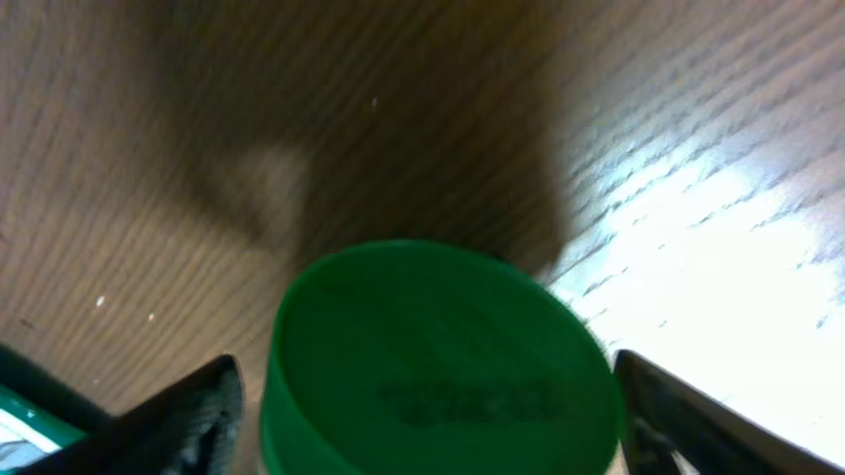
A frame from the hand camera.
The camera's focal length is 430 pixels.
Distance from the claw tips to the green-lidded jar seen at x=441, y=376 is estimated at 0.5in.
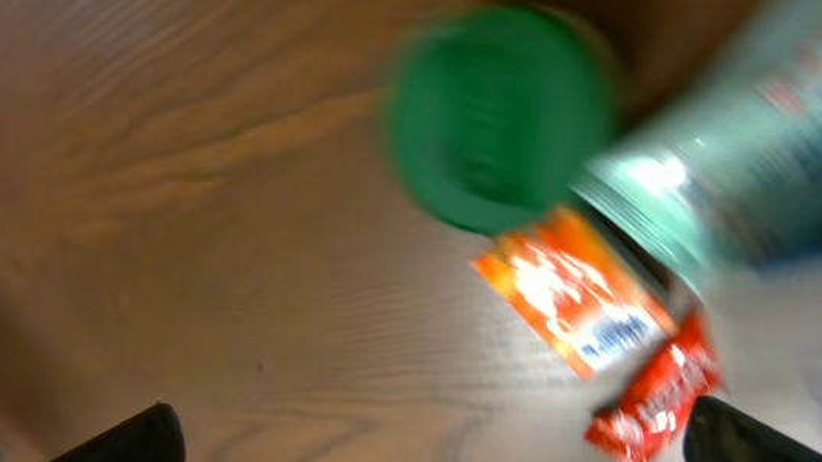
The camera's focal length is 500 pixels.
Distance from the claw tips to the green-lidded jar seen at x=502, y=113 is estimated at 3.6in.
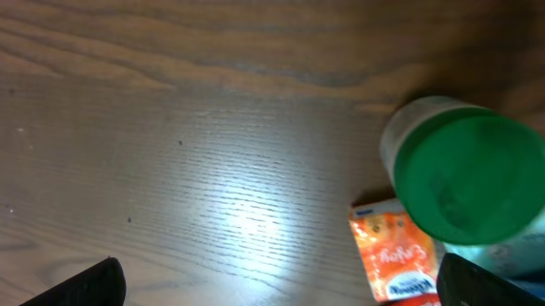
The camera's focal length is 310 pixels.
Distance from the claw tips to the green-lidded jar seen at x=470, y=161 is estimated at 4.2in.
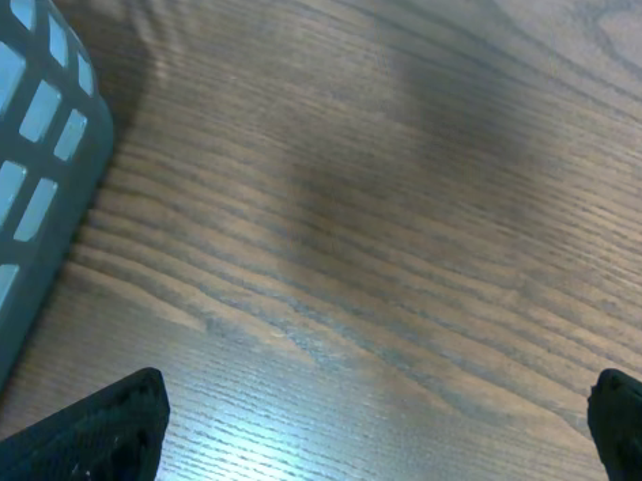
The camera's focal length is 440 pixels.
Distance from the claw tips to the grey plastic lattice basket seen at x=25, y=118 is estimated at 6.2in.
